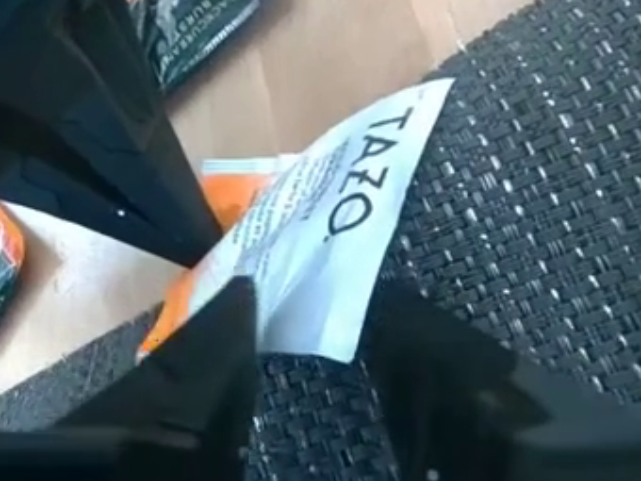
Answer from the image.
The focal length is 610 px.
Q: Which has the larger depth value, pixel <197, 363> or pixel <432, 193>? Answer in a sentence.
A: Of pixel <197, 363> and pixel <432, 193>, the more remote from the camera is pixel <432, 193>.
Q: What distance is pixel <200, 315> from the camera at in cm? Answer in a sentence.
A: In this image, the depth of pixel <200, 315> is roughly 8.6 cm.
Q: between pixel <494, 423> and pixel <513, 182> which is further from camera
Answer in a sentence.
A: Checking pixel <494, 423> against pixel <513, 182>, the farther from the camera turns out to be pixel <513, 182>.
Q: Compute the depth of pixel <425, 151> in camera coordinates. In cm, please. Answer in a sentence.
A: Pixel <425, 151> sits 14.3 cm from the camera.
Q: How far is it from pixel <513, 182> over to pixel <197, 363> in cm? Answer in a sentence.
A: Measured in 3D, the distance from pixel <513, 182> to pixel <197, 363> is 8.4 cm.
